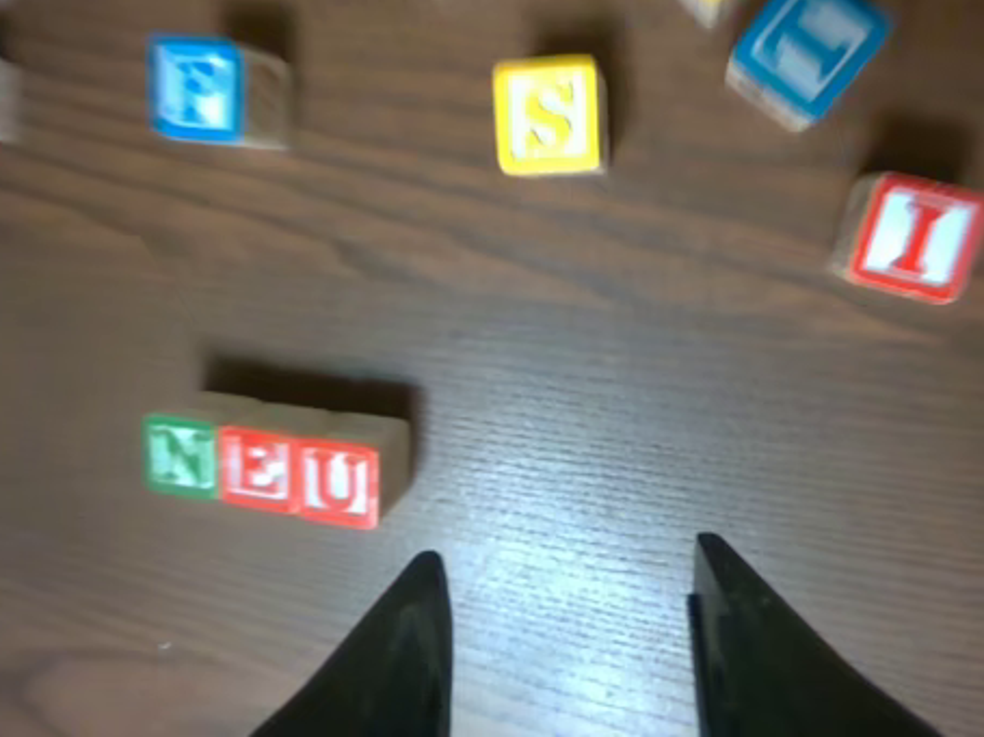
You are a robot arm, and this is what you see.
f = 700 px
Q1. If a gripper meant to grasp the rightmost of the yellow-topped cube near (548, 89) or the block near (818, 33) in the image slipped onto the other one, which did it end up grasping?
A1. the yellow-topped cube

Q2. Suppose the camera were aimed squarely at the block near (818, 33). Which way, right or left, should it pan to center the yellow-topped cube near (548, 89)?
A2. left

